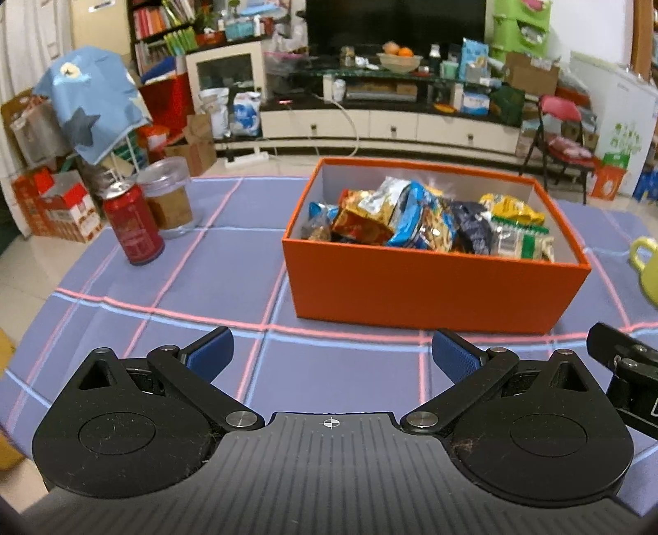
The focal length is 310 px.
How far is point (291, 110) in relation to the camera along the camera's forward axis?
4.732 feet

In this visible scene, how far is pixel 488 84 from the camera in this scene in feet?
4.11

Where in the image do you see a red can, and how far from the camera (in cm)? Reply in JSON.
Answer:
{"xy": [133, 224], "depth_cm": 34.7}

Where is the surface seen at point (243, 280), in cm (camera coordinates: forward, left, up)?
(36.0, 11.2, -2.7)

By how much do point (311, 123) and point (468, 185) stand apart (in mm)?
1299

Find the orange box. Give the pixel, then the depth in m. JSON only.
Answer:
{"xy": [432, 288], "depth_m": 0.254}

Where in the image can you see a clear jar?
(168, 198)

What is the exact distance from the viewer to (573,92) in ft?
3.77

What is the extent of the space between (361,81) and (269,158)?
64.8 centimetres

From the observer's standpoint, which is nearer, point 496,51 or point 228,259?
point 228,259

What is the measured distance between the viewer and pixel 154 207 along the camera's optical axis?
39.2cm

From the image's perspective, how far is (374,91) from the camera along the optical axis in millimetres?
1416

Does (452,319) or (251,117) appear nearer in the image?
(452,319)

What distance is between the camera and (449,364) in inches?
4.60

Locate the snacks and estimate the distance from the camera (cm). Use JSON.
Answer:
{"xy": [428, 224], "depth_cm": 25.4}

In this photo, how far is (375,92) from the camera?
1413 mm

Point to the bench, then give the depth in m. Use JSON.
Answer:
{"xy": [230, 247], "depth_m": 0.408}

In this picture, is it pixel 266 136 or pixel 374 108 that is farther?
pixel 266 136

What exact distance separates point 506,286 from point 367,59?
61.53 inches

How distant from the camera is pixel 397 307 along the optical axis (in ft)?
0.91

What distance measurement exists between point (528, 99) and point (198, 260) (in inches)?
67.73

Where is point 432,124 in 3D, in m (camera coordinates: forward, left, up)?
(1.385, -0.483, 0.670)
